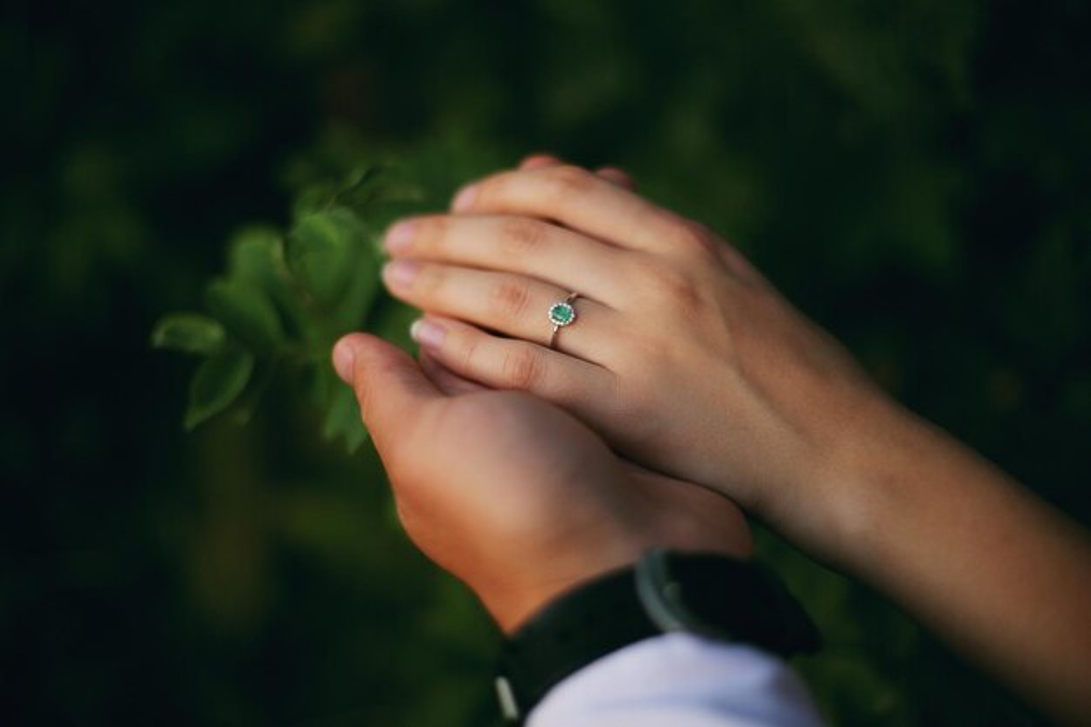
In this image, the depth of the watch is roughly forty-one centimetres.
